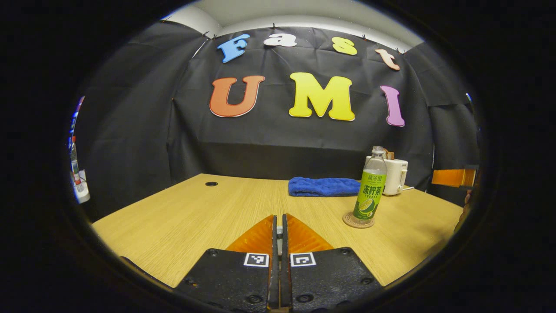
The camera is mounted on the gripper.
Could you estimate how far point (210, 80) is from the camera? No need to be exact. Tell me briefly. Its depth is about 0.65 metres.
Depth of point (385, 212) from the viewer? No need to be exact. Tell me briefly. Its depth is about 0.29 metres.
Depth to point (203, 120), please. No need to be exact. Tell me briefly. The camera is 0.65 metres from point (203, 120).
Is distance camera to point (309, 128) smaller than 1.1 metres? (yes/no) yes
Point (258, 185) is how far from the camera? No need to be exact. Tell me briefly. It's roughly 0.56 metres from the lens.
